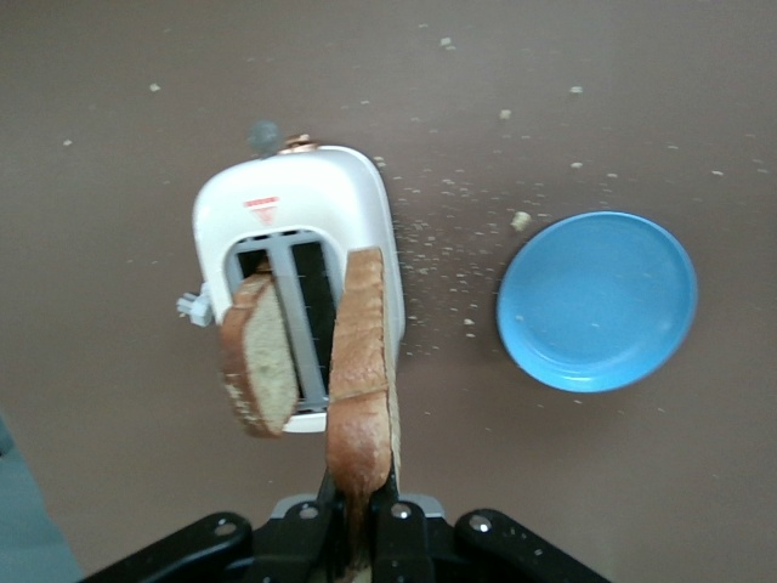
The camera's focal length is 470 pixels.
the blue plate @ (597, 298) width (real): 20 centimeters.
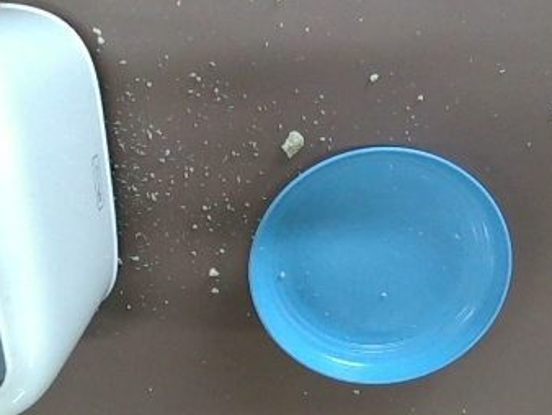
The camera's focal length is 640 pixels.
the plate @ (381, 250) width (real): 20 centimeters.
